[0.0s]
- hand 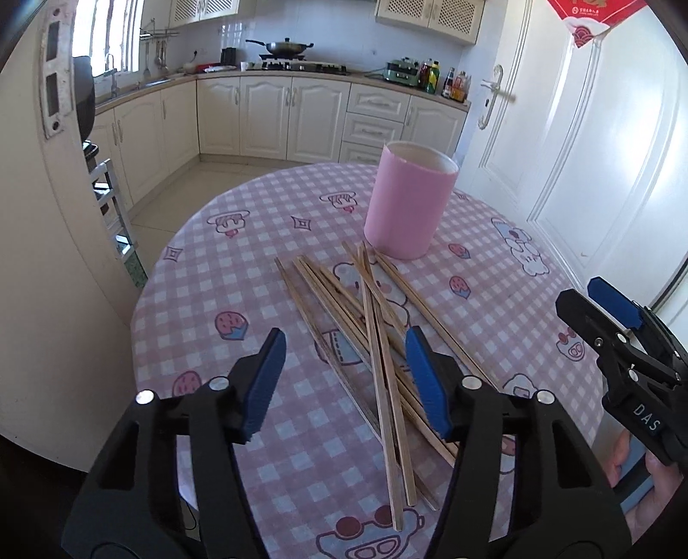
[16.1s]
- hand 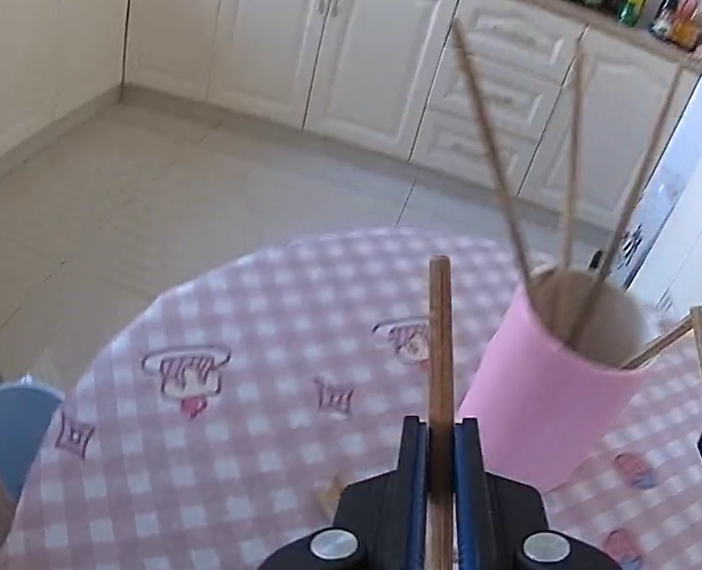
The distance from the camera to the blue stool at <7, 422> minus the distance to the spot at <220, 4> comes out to -40.6 inches.
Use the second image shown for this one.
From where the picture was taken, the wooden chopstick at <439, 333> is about 5.5 inches away.
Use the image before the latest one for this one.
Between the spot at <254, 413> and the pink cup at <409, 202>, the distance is 8.7 inches.
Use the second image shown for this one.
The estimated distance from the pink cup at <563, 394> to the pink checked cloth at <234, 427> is 6.9 inches.
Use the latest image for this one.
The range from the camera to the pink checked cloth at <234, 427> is 12.0 inches.
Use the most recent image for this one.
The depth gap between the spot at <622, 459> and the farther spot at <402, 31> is 54.4 inches.
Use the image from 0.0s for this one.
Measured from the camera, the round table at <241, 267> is 9.6 inches away.
